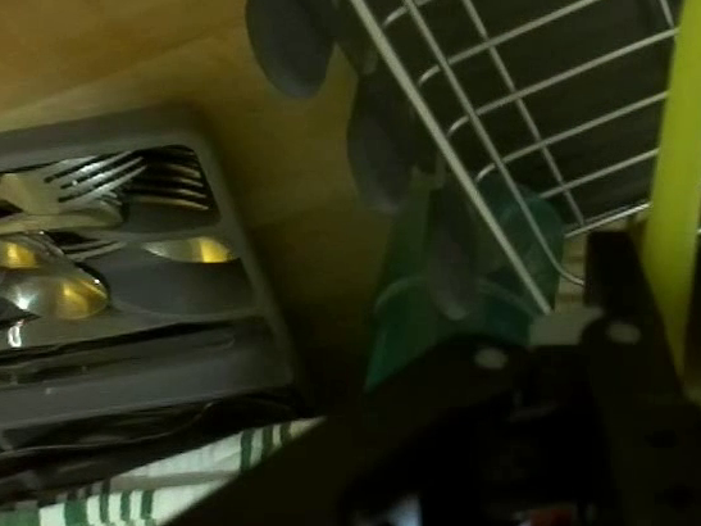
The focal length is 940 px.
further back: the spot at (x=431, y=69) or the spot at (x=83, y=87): the spot at (x=83, y=87)
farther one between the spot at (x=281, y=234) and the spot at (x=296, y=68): the spot at (x=281, y=234)
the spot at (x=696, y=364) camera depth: 14.2 cm
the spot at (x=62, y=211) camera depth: 46.5 cm
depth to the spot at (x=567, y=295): 43.8 cm
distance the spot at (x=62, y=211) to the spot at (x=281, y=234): 11.9 cm
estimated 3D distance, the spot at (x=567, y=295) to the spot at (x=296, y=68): 20.4 cm
